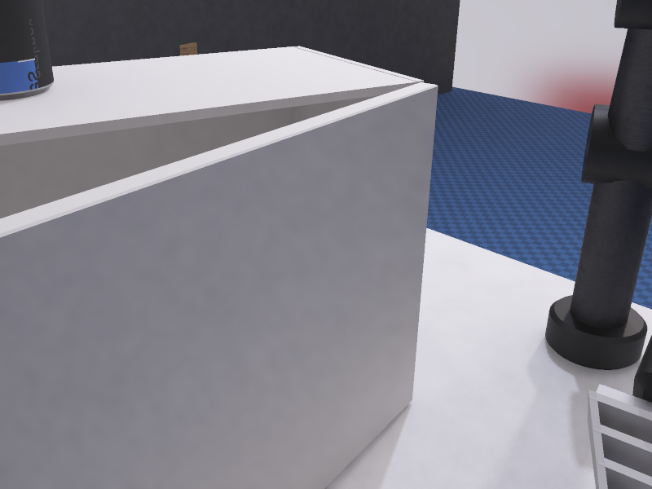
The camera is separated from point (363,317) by 0.468 m.
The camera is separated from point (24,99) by 0.413 m.
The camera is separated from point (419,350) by 0.654 m.
